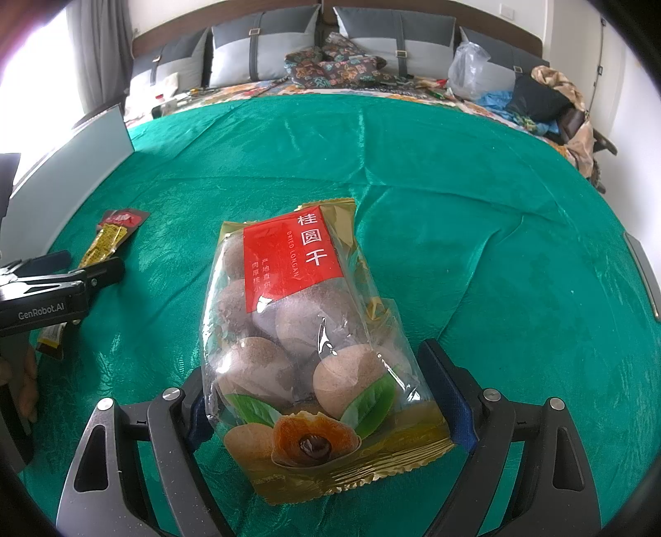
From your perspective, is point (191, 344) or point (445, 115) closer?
point (191, 344)

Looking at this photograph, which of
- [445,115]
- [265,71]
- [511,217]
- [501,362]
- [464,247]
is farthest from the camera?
[265,71]

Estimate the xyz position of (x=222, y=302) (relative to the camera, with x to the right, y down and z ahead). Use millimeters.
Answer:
(-39, 10, 87)

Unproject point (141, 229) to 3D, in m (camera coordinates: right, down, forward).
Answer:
(-0.176, -0.043, 0.191)

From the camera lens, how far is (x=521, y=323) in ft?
0.440

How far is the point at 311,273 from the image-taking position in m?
0.086

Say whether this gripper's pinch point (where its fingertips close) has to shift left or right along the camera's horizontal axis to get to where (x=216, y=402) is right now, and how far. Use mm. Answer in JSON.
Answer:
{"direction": "left", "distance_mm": 35}

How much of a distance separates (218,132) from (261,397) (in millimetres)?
387

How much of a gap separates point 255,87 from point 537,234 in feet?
3.691

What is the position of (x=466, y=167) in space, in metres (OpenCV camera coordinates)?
(0.166, -0.129, 0.252)

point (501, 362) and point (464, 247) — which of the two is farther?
point (464, 247)

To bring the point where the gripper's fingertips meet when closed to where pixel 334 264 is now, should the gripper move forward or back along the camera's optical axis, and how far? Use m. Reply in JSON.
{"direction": "back", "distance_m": 0.040}

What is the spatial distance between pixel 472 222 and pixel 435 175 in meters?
0.073

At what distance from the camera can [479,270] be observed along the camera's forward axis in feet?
0.527

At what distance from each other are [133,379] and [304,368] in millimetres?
124

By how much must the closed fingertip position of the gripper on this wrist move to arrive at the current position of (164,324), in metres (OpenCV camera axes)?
(-0.104, -0.005, 0.006)

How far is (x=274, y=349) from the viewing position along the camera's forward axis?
7.3 cm

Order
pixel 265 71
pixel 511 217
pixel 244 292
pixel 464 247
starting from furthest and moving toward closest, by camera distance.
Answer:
pixel 265 71 > pixel 511 217 > pixel 464 247 > pixel 244 292

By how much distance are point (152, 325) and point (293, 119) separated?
336 millimetres

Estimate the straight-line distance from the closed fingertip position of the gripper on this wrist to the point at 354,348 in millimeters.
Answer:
61

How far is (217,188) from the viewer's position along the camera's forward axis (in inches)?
8.66

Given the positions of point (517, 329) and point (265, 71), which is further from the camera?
point (265, 71)

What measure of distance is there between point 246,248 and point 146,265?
4.97 inches

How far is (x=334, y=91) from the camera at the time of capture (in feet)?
2.359

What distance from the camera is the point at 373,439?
64mm

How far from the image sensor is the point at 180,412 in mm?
64

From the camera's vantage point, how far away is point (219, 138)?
30.2 centimetres
